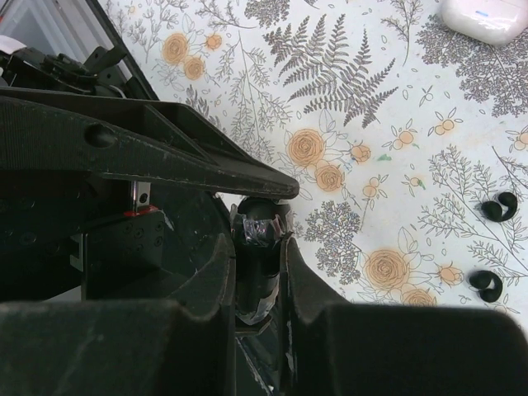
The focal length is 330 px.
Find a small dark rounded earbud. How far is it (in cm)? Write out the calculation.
Pixel: (481, 280)
Opposite edges: (478, 272), (498, 298)
Span in pixels = √((498 - 478)² + (298 - 272)²) = 33 px
Physical span ≈ 2.7 cm
Depth = focal length · physical span / span in pixels = 330 · 2.7 / 33 = 27.0 cm
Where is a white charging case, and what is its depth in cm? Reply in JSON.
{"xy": [493, 22], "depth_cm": 26.2}
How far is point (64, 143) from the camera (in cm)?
10.7
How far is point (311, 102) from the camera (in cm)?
34.2
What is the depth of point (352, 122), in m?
0.326
